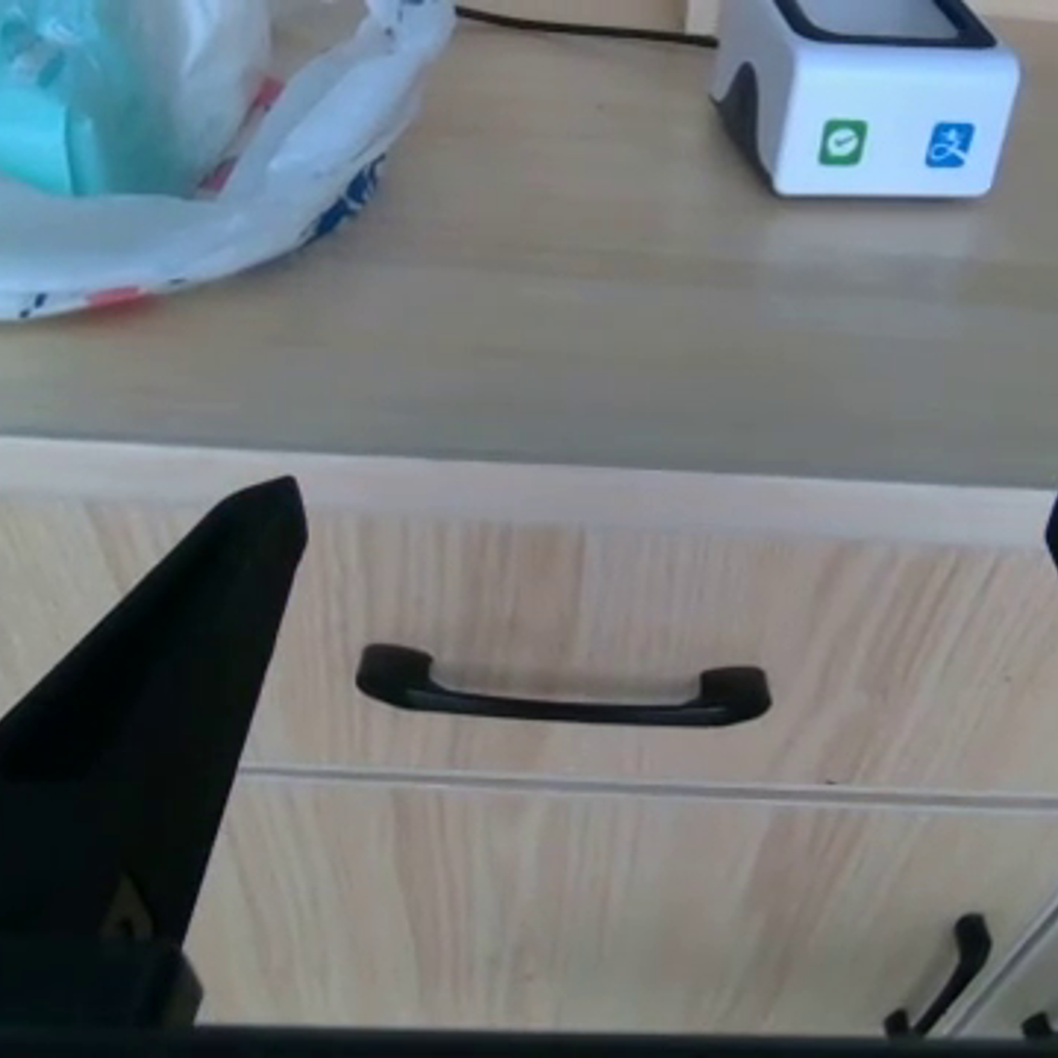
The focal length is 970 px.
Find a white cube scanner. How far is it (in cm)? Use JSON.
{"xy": [865, 86], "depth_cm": 35.8}
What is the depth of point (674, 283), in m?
0.326
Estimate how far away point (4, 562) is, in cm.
28.1
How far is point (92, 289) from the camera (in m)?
0.256
